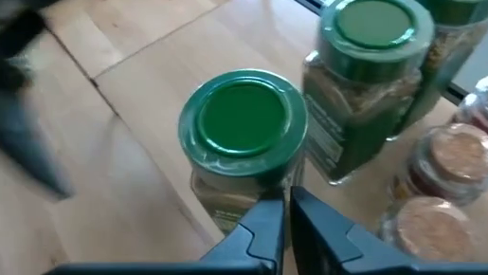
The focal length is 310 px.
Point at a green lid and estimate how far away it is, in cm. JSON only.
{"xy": [375, 38], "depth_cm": 11.7}
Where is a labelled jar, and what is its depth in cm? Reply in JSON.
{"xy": [448, 172], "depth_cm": 14.1}
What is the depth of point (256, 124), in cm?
10.2
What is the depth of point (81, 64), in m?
0.34
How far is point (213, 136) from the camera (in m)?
0.10
